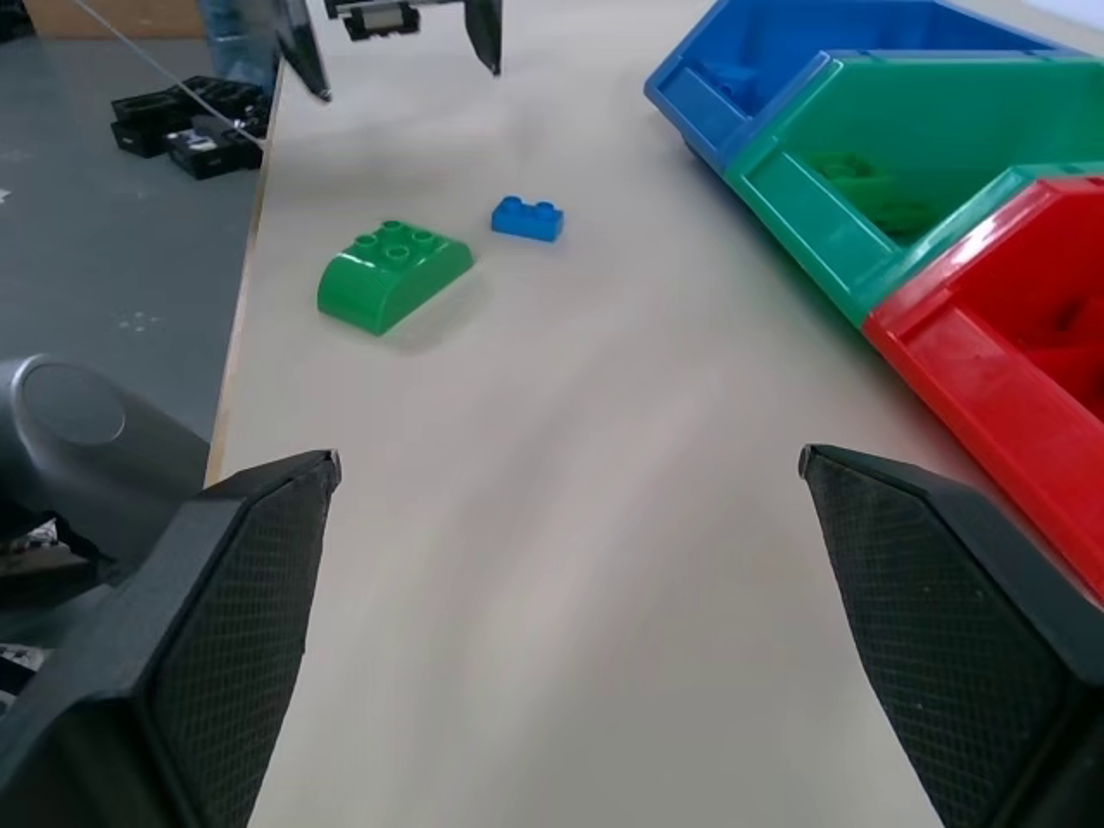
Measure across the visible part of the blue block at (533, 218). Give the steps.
Actual size ≈ 3.1 cm
Edges: (494, 211), (560, 224)
Size in pixels = √((560 − 494)² + (224 − 211)²) = 67 px
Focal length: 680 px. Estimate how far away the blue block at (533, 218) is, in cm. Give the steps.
Depth = focal length × actual size ÷ size in pixels = 680 × 3.1 ÷ 67 = 31.5 cm
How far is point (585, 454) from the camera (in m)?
0.216
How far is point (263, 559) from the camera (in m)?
0.075
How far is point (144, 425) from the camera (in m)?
0.402
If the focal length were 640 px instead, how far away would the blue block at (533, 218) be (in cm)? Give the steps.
Depth = focal length × actual size ÷ size in pixels = 640 × 3.1 ÷ 67 = 29.6 cm
